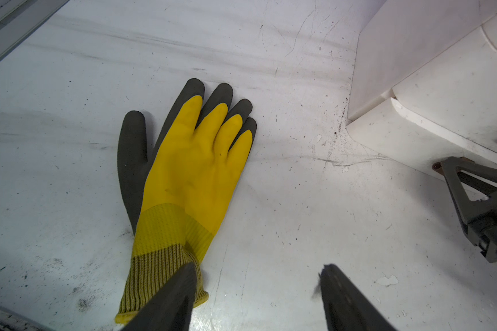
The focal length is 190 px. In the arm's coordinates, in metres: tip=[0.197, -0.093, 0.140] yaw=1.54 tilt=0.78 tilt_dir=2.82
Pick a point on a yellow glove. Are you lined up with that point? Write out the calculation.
Yellow glove: pixel (202, 153)
Where the gripper would land if lowered straight down: (231, 246)
Gap right in the picture ≈ -0.037 m
Gap up in the picture ≈ 0.090 m
Picture right, in the arm's axes = (cos(yaw), sin(yaw)) = (cos(1.54), sin(1.54)) = (0.031, 1.000)
Picture up, in the arm's axes = (-sin(yaw), cos(yaw)) = (-1.000, 0.031)
Move = gap right × picture right + gap up × picture up = -0.037 × (0.031, 1.000) + 0.090 × (-1.000, 0.031) = (-0.091, -0.034) m
New position = tip + move = (0.197, -0.093) + (-0.091, -0.034) = (0.106, -0.127) m
Length of the move = √((-0.091)² + (-0.034)²) = 0.097 m
Lined up (within 0.02 m)? 0.097 ≥ 0.02, so no
